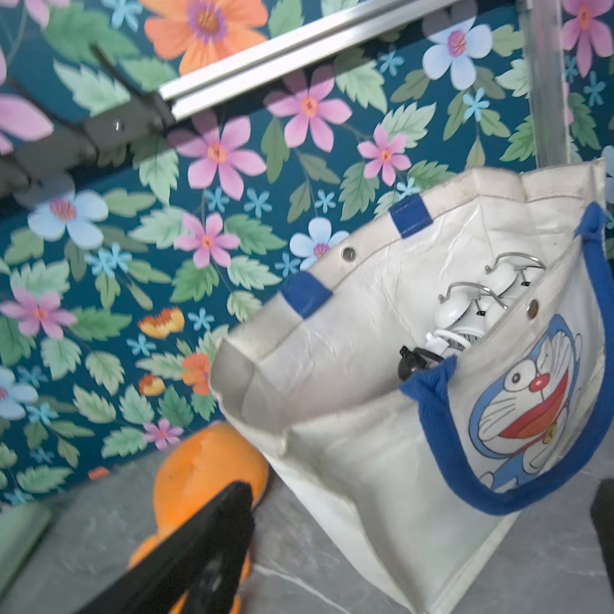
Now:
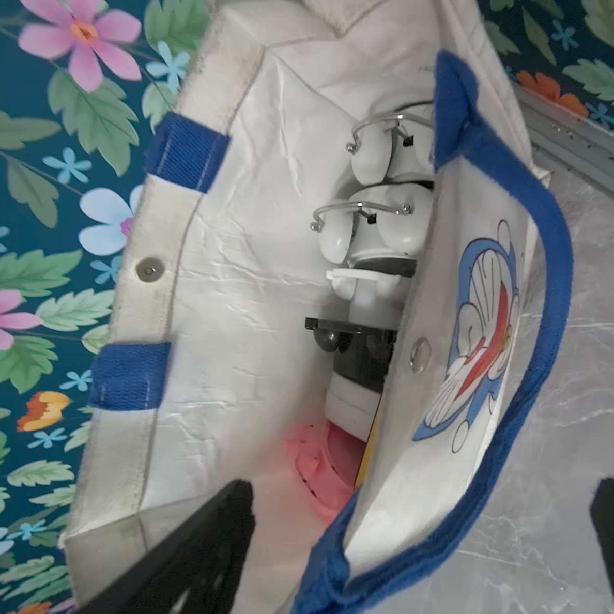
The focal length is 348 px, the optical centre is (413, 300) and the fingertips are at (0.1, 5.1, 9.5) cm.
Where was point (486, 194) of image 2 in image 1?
[577, 300]
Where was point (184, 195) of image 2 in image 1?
[392, 232]
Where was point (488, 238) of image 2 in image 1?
[569, 329]
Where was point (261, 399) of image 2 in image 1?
[348, 371]
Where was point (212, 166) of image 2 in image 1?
[415, 228]
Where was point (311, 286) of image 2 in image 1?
[411, 336]
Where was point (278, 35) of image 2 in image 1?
[491, 191]
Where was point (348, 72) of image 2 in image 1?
[514, 226]
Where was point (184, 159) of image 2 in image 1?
[407, 216]
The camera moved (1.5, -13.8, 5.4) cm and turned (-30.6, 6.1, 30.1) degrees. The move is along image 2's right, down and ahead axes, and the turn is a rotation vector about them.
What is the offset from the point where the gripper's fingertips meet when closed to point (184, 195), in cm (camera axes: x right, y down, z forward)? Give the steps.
Match in image 1: (392, 232)
Lens distortion: small
Corrected for the turn = (392, 232) rotated by (30.6, -6.1, -30.1) degrees = (244, 39)
Parallax in y = 39 − 195 = -156 px
Pixels from centre = 39 − 300 = -261 px
Depth = (focal length × move down − pixels from centre × move ahead) / parallax = (348 × (-13.8) − (-261) × 5.4) / (-156) = (-4802.4 − (-1409.4)) / (-156) = -3393 / (-156) = 21.8 cm
Right of the camera ≈ -14.5 cm
Down from the camera ≈ -6.1 cm
Offset = (right, down, depth) − fingertips = (-14.5, -6.1, 21.8) − (0.1, 5.1, 9.5) = (-14.6, -11.2, 12.3) cm
Would the fingertips close on that exact spot? no
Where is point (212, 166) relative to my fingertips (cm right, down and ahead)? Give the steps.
Match in image 1: (415, 228)
Lens distortion: small
Corrected for the turn = (415, 228) rotated by (30.6, -6.1, -30.1) degrees = (266, 17)
Parallax in y = 17 − 166 = -149 px
Pixels from centre = 17 − 300 = -283 px
Depth = (focal length × move down − pixels from centre × move ahead) / parallax = (348 × (-13.8) − (-283) × 5.4) / (-149) = (-4802.4 − (-1528.2)) / (-149) = -3274.2 / (-149) = 22.0 cm
Right of the camera ≈ -12.8 cm
Down from the camera ≈ -7.9 cm
Offset = (right, down, depth) − fingertips = (-12.8, -7.9, 22.0) − (0.1, 5.1, 9.5) = (-12.9, -13.0, 12.5) cm
Would the fingertips close on that exact spot? no
